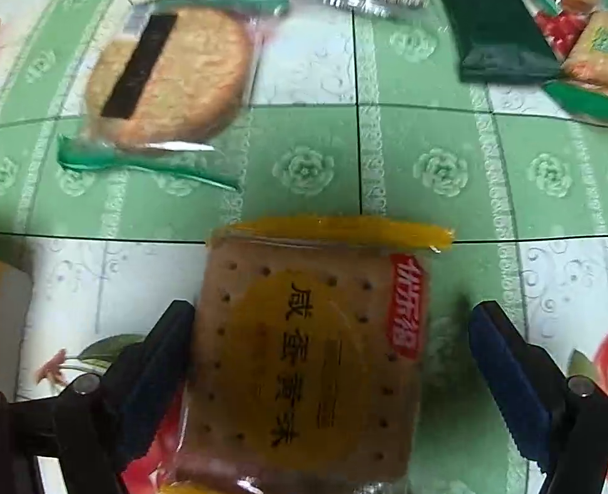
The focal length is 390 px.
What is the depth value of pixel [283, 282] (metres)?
It's roughly 0.108 metres from the lens.

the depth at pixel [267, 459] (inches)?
Somewhere near 3.7 inches.

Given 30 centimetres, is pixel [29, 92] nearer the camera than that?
Yes.

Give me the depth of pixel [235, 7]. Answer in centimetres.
Approximately 14.6 centimetres.

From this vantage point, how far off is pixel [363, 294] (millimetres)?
Roughly 105 millimetres.

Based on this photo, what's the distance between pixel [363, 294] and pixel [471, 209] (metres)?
Around 0.060 metres, point to point.

